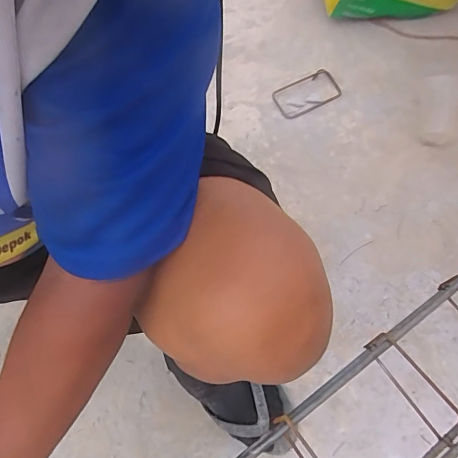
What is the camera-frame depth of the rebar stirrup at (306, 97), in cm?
97.8
